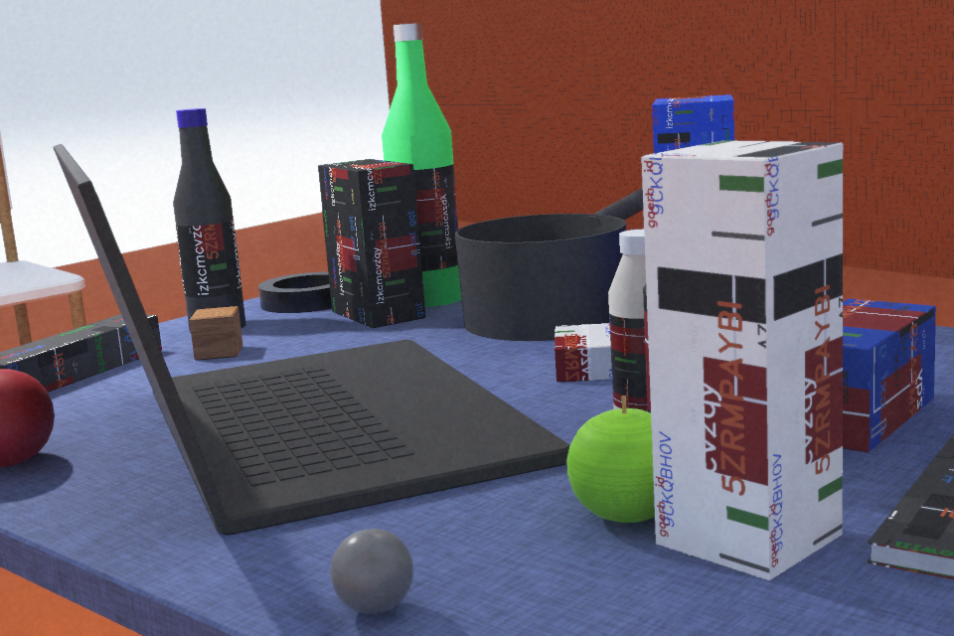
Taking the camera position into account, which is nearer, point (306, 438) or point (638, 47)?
point (306, 438)

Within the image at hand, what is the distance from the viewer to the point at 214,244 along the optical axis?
1.23m

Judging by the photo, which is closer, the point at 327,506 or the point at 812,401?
the point at 812,401

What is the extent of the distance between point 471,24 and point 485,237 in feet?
15.12

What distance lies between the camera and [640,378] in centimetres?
84.7

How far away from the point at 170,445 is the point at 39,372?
23.0 cm

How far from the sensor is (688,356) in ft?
2.04

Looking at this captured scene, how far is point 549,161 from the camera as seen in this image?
17.844 ft

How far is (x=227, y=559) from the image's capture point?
0.69m

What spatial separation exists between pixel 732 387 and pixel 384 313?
0.66 metres

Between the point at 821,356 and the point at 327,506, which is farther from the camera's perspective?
the point at 327,506

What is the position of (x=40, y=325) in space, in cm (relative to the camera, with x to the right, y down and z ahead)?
(-158.2, 2.7, 431.0)

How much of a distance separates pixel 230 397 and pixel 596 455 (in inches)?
15.65

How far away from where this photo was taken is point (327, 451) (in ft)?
2.70

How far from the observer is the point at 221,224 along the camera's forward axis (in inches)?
48.30

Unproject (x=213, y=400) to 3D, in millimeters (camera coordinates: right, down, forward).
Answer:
(-213, 67, 962)

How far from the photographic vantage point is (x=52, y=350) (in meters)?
1.07
